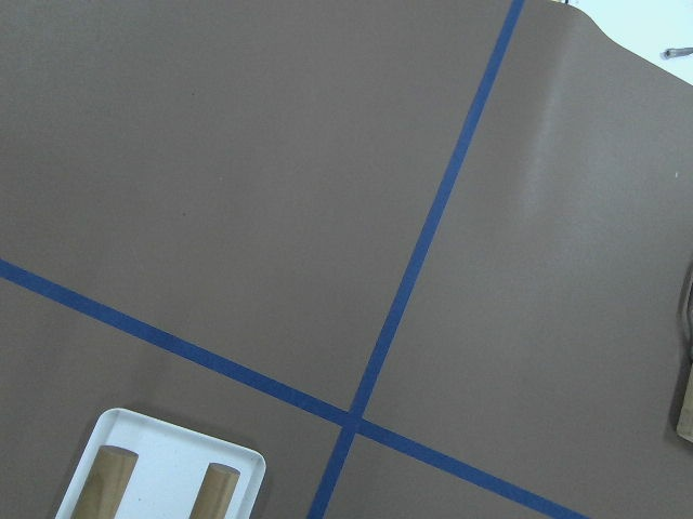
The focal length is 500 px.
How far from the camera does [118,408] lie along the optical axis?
1.025ft

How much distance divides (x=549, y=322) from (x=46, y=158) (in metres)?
0.377

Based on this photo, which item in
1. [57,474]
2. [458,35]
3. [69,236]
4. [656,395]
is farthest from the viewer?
[458,35]

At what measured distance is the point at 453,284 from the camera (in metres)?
0.375

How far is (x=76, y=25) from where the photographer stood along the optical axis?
14.15 inches

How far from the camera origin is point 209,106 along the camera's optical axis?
366 millimetres

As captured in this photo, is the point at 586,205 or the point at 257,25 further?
the point at 586,205

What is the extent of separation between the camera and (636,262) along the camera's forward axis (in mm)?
412

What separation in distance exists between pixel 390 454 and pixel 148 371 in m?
0.168

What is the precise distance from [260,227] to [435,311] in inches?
5.53

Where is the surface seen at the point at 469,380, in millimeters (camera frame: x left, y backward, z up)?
(-88, -362, -85)

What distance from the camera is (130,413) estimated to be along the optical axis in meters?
0.312

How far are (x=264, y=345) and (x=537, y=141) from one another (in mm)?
276

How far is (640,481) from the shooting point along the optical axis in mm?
372

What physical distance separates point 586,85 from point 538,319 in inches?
8.47

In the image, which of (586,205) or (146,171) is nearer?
(146,171)

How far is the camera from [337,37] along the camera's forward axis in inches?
15.75

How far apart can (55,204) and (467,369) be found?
30.3 centimetres

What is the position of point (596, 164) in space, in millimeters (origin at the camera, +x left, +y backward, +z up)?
(-210, -424, 82)

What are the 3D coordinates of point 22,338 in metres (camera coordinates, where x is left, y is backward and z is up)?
(0.201, -0.310, -0.047)

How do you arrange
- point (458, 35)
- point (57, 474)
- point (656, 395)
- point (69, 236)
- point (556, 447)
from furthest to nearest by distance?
1. point (458, 35)
2. point (656, 395)
3. point (556, 447)
4. point (69, 236)
5. point (57, 474)

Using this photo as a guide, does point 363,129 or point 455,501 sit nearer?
point 455,501

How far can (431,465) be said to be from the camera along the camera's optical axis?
0.344 meters
